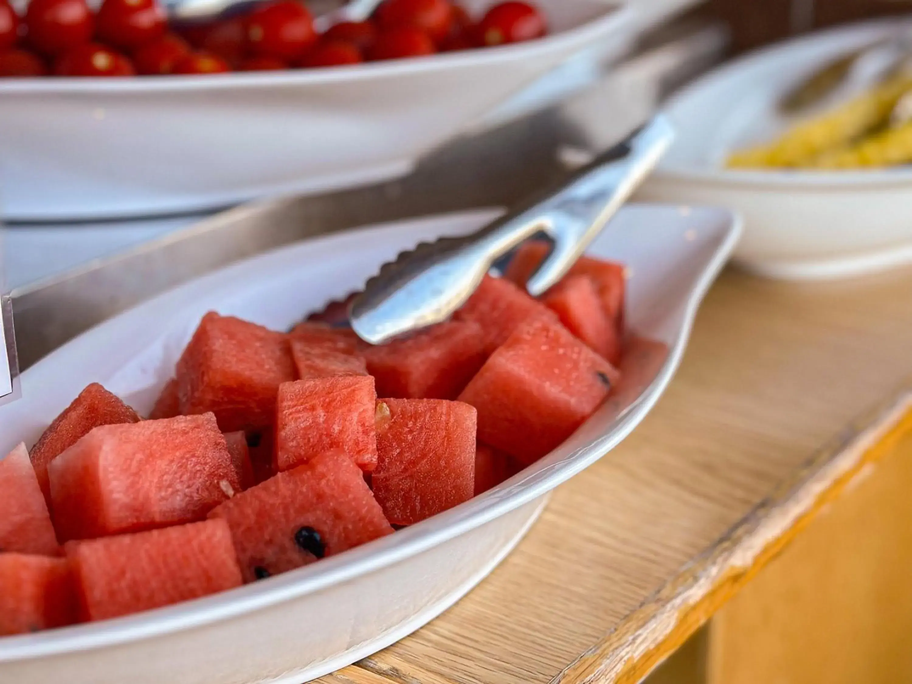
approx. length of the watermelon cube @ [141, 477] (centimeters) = 4.7
